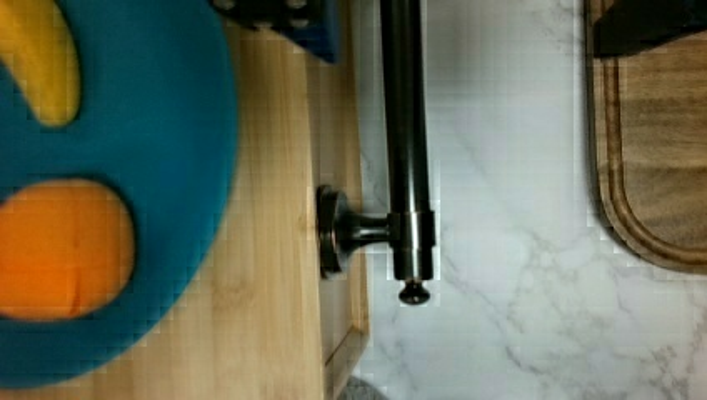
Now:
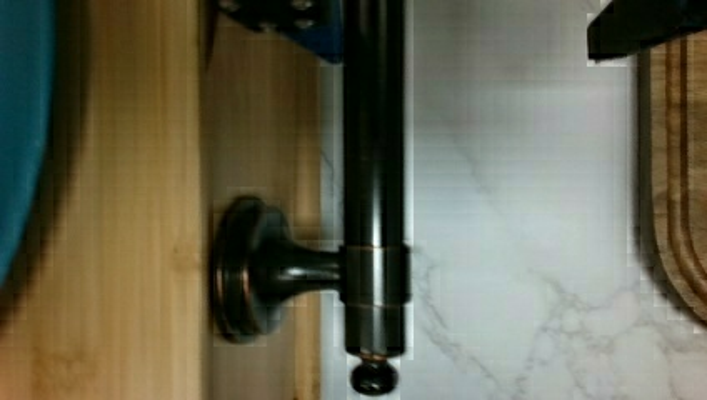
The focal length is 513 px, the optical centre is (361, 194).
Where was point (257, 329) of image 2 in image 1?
[340, 268]
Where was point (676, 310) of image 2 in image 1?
[618, 246]
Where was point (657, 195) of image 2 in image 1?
[601, 167]
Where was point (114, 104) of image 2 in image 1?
[255, 134]
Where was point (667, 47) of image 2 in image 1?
[603, 62]
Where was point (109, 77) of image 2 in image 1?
[251, 118]
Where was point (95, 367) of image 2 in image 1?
[254, 291]
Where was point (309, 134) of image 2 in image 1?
[351, 136]
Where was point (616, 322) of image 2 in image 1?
[577, 258]
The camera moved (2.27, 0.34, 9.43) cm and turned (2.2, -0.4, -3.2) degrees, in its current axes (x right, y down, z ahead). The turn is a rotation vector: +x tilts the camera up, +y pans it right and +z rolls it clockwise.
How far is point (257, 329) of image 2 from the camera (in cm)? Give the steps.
Match in image 1: (340, 268)
Lens distortion: small
Without the rotation = (340, 268) rotated by (-2.2, 0.4, 3.2) degrees = (339, 287)
Disparity in x = 339 - 257 = 82 px
Pixels from centre = 339 - 361 = -22 px
Depth = (focal length × move right - pixels from centre × move ahead) / disparity = (513 × 2.27 - (-22) × 9.43) / 82 = (1164.51 - (-207.46)) / 82 = 1371.97 / 82 = 16.7 cm
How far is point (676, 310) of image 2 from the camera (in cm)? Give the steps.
Match in image 1: (618, 246)
Lens distortion: small
Without the rotation = (618, 246) rotated by (-2.2, 0.4, 3.2) degrees = (620, 281)
Disparity in x = 620 - 676 = -56 px
Pixels from centre = 620 - 361 = 259 px
Depth = (focal length × move right - pixels from centre × move ahead) / disparity = (513 × 2.27 - 259 × 9.43) / (-56) = (1164.51 - 2442.37) / (-56) = -1277.86 / (-56) = 22.8 cm
